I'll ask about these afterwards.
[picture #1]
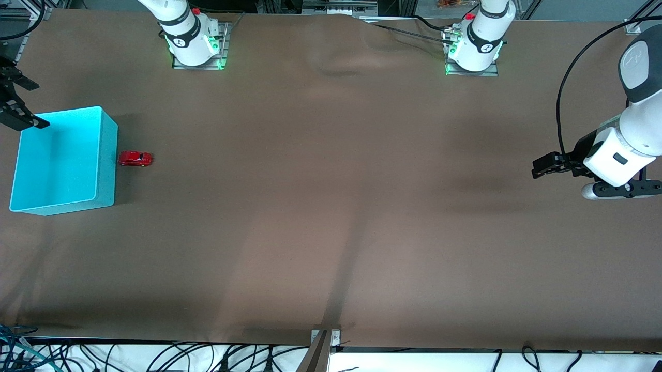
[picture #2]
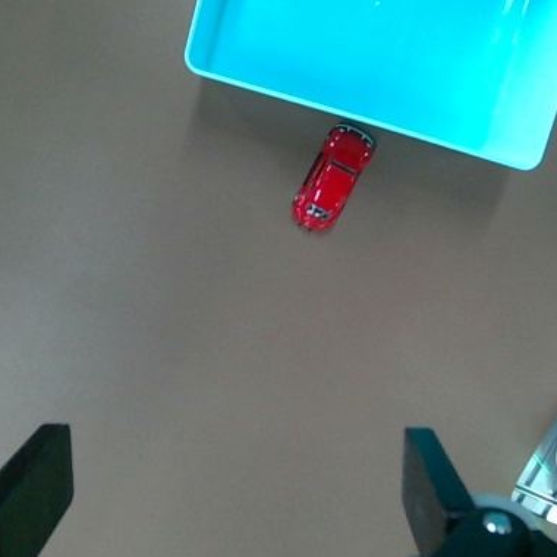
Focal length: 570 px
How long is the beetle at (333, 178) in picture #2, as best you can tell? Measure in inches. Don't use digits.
four inches
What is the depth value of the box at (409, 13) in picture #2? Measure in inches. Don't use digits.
twenty inches
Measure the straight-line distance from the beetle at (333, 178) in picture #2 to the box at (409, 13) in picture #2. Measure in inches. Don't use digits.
six inches
